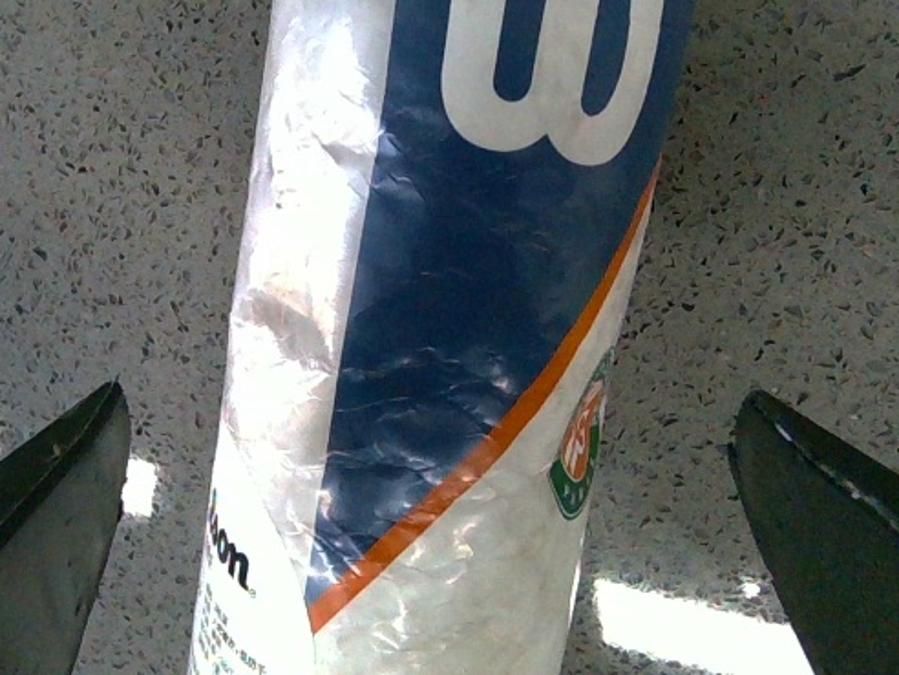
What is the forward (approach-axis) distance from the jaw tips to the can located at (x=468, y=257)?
~0.008 m
